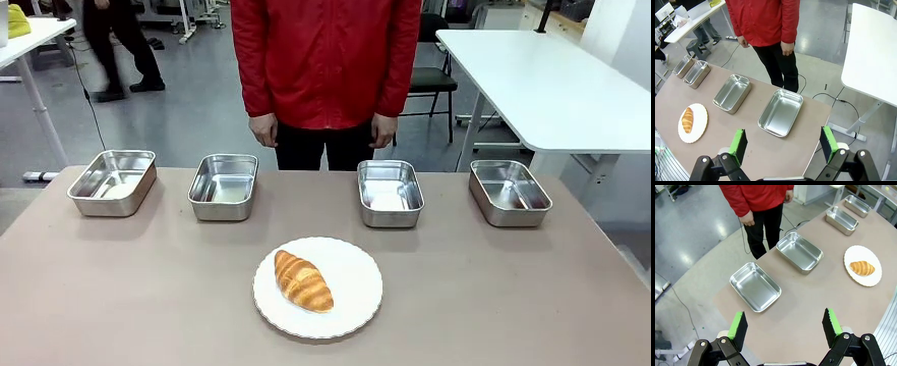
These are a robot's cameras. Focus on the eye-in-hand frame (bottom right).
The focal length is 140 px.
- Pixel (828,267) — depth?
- It's 578 mm away.
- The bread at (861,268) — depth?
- It's 527 mm away.
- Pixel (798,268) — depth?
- It's 541 mm away.
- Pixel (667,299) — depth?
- It's 1496 mm away.
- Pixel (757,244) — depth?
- It's 1244 mm away.
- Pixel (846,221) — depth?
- It's 692 mm away.
